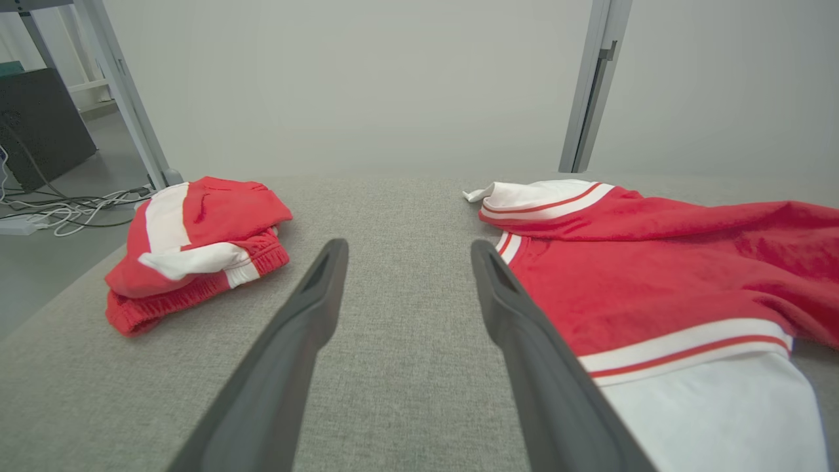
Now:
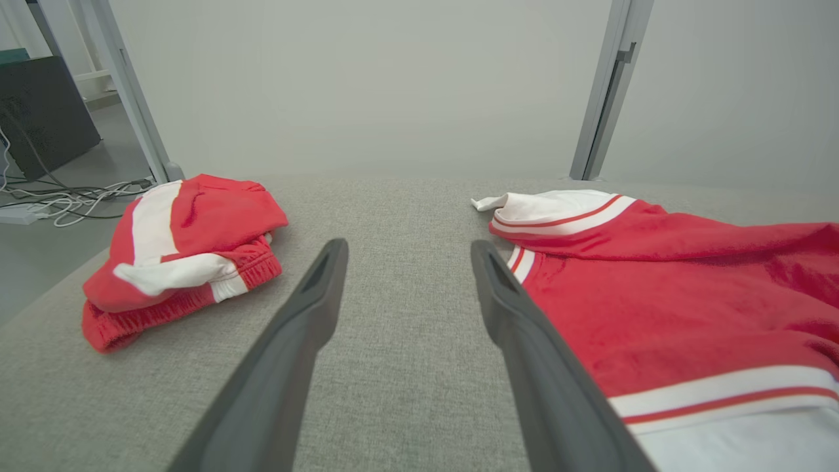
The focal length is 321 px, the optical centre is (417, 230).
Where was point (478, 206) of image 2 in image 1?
[469, 197]
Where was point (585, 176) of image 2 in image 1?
[573, 170]
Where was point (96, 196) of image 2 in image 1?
[95, 206]
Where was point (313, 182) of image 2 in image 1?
[313, 181]
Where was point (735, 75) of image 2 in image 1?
[712, 69]
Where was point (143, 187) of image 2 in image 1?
[141, 195]
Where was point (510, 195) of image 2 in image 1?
[496, 184]
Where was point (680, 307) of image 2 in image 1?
[652, 278]
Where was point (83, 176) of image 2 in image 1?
[81, 185]
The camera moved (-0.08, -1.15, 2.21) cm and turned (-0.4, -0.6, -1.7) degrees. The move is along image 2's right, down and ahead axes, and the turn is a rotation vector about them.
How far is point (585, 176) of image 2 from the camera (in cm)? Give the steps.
Same point in image 1: (573, 170)
Lens distortion: small
Without the rotation = (573, 170) rotated by (0.4, 0.6, 1.7) degrees = (579, 172)
Parallax in x = 579 − 585 = -6 px, too small to triangulate
Estimated depth ≈ 69.0 cm
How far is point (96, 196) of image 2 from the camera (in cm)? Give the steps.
Same point in image 1: (95, 206)
Lens distortion: too large to triangulate
Estimated depth ≈ 111.9 cm
